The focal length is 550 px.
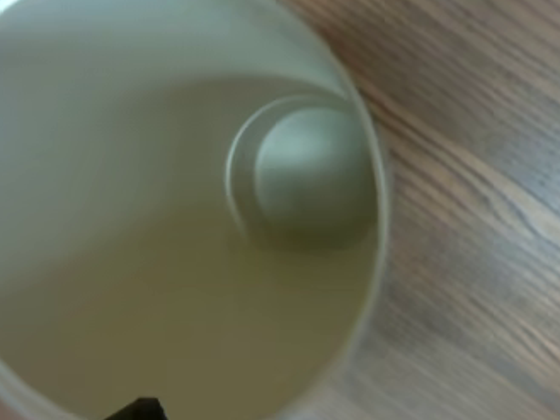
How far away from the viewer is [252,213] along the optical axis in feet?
0.878

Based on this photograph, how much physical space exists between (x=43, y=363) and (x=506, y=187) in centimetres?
19.4

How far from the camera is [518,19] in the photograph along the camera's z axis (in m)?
0.232

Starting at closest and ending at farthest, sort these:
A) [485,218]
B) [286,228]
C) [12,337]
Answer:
1. [12,337]
2. [485,218]
3. [286,228]

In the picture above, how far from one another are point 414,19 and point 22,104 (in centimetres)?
17.2

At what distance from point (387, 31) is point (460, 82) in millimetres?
40

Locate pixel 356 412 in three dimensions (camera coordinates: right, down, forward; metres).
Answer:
(0.038, 0.101, 0.270)

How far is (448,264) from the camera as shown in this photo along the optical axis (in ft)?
0.823

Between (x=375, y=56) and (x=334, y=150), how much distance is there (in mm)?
47

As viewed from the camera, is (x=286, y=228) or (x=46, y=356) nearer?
(x=46, y=356)

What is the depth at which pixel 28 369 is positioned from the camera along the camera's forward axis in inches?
5.01

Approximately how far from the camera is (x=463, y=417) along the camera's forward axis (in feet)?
0.838

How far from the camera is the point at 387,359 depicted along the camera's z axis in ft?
0.864

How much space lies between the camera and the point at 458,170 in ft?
0.806

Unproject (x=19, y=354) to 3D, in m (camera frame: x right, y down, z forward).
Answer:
(-0.054, 0.031, 0.129)

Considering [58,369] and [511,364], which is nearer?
[58,369]

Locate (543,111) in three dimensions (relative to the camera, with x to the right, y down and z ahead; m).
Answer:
(0.118, -0.045, 0.232)

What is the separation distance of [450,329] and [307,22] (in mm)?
158

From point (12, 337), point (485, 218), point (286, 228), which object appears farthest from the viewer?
point (286, 228)

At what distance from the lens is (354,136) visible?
0.842ft

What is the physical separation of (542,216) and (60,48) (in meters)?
0.200

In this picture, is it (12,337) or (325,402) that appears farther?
(325,402)

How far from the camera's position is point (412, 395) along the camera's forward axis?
0.262m
